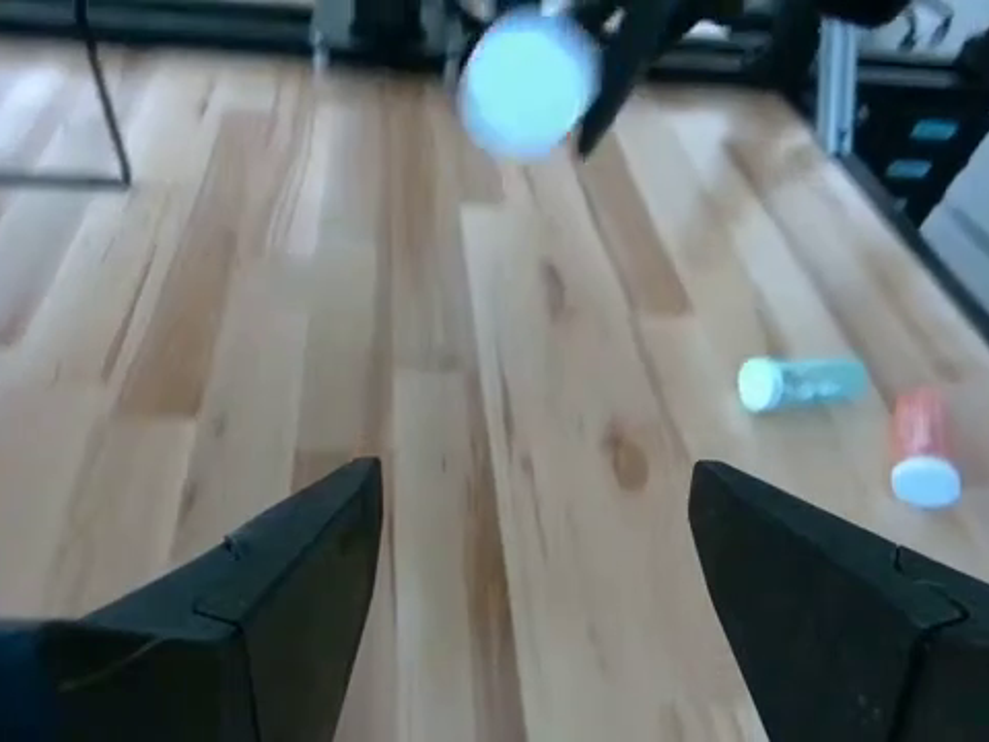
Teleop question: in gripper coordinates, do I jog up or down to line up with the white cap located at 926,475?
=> Down.
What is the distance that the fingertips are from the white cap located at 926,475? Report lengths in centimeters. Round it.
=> 27 cm.
